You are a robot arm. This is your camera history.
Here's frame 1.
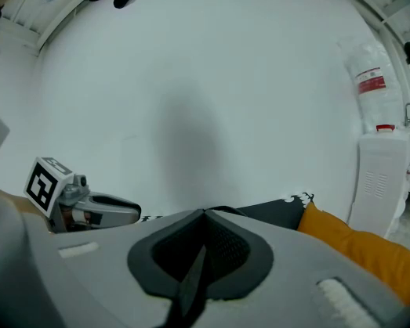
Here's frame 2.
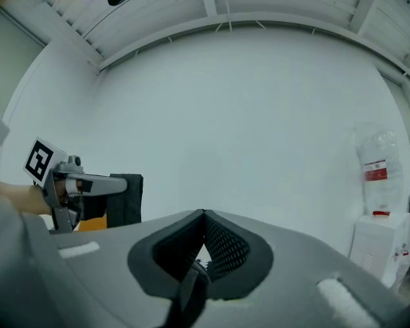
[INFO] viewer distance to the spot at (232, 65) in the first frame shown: 375 millimeters
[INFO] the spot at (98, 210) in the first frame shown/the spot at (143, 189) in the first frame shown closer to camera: The spot at (98, 210) in the first frame shown
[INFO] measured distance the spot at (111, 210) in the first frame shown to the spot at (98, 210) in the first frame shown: 18 millimeters
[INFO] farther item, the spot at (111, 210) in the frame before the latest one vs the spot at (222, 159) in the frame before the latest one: The spot at (222, 159) in the frame before the latest one
